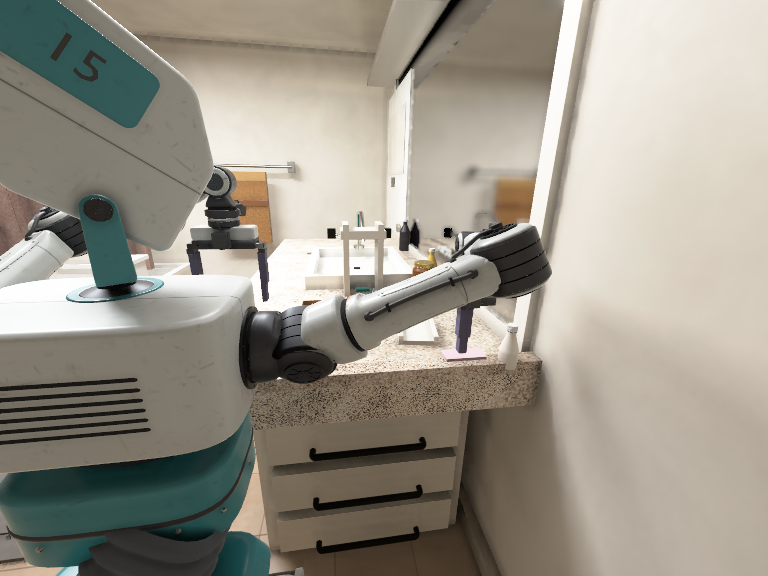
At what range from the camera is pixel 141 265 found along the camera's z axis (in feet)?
7.416

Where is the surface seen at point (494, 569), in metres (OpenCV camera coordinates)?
(0.387, 0.986, 1.108)

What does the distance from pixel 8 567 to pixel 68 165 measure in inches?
68.94

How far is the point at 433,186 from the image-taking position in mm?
1660

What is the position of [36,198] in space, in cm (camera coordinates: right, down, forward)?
(-36.5, -9.4, 33.3)

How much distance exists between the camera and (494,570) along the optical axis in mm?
1105

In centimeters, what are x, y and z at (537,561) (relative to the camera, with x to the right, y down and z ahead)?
(42.9, 76.5, 88.5)

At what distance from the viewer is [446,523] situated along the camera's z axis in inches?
49.36

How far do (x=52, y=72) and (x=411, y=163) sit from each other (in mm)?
1969

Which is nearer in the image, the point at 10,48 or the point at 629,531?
the point at 10,48

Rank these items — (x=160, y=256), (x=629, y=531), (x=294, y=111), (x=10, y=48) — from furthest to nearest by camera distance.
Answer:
(x=160, y=256)
(x=294, y=111)
(x=629, y=531)
(x=10, y=48)

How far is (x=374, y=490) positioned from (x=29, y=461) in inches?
40.57

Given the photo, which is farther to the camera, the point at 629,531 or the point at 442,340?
the point at 442,340

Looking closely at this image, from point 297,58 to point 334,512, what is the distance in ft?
11.065

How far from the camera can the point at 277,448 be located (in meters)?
1.020

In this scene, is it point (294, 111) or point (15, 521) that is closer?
point (15, 521)

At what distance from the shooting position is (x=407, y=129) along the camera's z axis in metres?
2.154

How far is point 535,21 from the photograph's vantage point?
798 millimetres

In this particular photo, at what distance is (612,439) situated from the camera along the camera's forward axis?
62.7 centimetres

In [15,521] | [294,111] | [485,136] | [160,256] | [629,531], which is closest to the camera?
[15,521]

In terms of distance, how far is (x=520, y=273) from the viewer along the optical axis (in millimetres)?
381

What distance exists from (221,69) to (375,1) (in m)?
1.536

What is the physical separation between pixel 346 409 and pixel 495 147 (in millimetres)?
907
